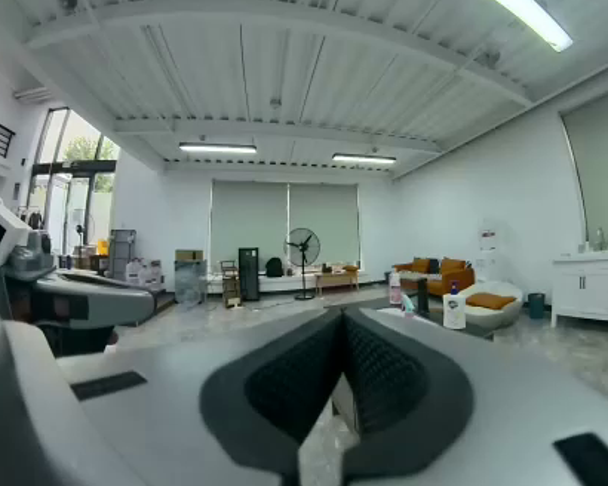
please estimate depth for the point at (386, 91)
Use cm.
212 centimetres from the camera.

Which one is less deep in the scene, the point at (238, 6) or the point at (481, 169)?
Should be the point at (238, 6).

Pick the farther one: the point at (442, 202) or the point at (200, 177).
The point at (200, 177), I'd say.

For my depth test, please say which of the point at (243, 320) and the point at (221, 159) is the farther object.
The point at (221, 159) lies farther out.

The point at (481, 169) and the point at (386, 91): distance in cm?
I get 207 centimetres.

